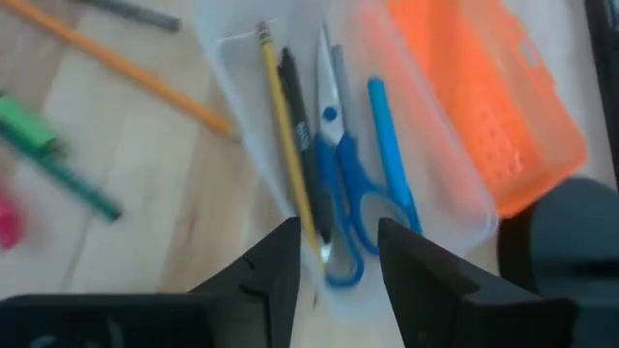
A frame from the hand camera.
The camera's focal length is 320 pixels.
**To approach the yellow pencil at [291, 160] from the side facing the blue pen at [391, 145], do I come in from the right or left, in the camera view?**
Right.

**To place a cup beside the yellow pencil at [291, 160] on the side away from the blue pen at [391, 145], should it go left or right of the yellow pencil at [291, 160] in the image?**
Left.

